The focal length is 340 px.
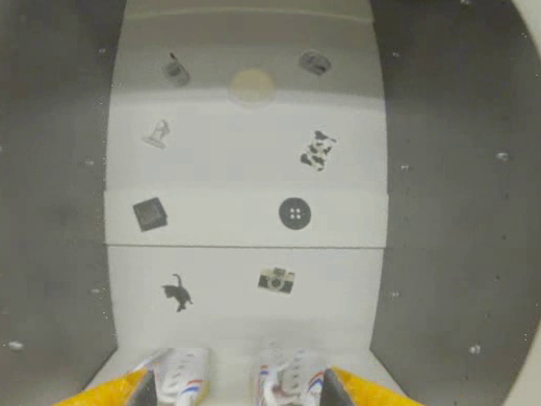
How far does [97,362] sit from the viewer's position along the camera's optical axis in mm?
302

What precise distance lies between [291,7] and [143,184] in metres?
0.351

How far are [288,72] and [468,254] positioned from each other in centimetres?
31.4

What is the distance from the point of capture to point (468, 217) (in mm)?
242

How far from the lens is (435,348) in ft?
0.855

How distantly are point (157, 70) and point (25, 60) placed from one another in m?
0.209

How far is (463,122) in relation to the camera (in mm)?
243

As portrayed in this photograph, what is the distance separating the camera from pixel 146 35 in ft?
1.243

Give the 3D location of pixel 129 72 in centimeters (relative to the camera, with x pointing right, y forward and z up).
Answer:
(-17.4, 37.5, 20.0)

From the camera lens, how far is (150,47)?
37.9cm

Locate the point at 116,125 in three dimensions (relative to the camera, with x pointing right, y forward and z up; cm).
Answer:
(-18.6, 37.3, 11.5)

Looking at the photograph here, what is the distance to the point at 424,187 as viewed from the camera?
12.48 inches

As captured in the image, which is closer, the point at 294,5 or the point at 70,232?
the point at 70,232

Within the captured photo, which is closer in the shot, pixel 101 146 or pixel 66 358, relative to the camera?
pixel 66 358

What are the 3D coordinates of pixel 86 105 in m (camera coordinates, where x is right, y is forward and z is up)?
(-0.192, 0.308, 0.127)

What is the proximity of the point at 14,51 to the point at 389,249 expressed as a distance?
44.7cm

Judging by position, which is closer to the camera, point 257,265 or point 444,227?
point 444,227

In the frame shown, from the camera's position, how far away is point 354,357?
380mm

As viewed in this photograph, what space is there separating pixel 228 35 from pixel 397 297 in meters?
0.428

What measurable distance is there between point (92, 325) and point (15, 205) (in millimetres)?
191

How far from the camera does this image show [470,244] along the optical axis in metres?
0.236
